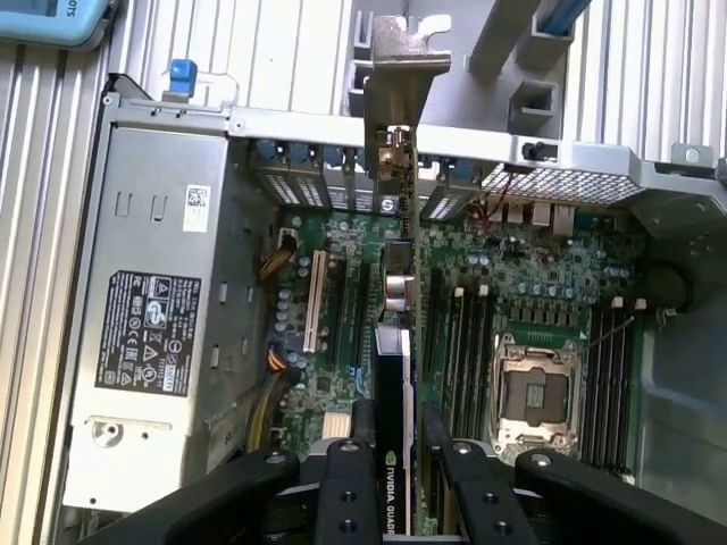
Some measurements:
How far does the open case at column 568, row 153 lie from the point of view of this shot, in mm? approx. 246 mm
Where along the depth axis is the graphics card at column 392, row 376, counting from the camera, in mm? approx. 137 mm
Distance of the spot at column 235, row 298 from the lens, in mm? approx. 300 mm
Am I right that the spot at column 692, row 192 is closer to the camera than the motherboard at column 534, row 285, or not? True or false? true
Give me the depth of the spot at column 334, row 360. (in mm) approx. 385 mm
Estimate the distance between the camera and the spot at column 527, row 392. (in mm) approx. 382 mm
